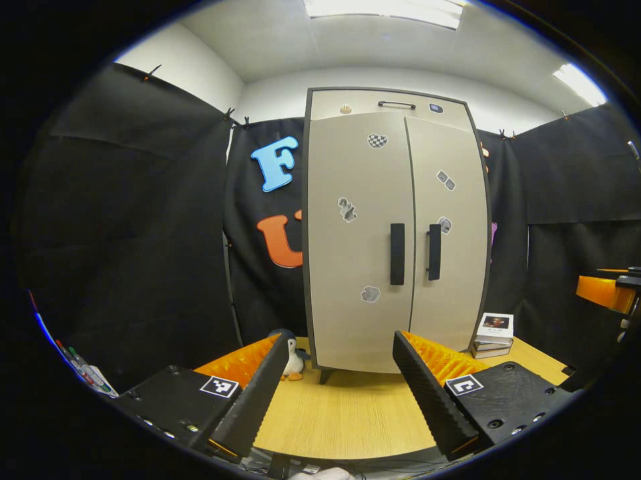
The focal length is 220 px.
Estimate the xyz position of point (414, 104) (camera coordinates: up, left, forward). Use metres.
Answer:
(0.502, -0.285, 0.505)

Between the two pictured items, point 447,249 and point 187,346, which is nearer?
point 447,249

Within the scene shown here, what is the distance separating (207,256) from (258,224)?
1.246 feet

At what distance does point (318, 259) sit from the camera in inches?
18.94

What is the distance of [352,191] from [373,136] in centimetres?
16.5

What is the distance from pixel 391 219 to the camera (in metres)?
0.442

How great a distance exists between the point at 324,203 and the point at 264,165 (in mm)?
997

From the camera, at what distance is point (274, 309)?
1.303 meters

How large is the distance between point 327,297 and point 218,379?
0.421 m

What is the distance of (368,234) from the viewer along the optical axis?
0.455m

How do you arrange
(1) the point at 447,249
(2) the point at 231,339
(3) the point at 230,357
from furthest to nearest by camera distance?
(2) the point at 231,339 > (1) the point at 447,249 > (3) the point at 230,357

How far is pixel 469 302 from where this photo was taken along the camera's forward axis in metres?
0.449

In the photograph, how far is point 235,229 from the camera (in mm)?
1245

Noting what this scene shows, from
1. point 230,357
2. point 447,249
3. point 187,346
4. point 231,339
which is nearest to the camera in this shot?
point 230,357

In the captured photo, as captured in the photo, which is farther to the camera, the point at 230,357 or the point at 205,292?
the point at 205,292

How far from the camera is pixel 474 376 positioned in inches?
2.22

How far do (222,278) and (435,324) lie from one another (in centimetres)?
113.3

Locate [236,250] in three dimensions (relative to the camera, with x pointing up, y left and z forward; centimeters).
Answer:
(-7.2, 53.0, 126.2)

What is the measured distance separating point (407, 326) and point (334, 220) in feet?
1.122

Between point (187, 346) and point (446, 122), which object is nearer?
point (446, 122)

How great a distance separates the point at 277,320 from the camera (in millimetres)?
1309

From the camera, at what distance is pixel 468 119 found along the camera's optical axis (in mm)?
485

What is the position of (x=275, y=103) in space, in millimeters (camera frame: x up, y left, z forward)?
(1135, 372, 1252)
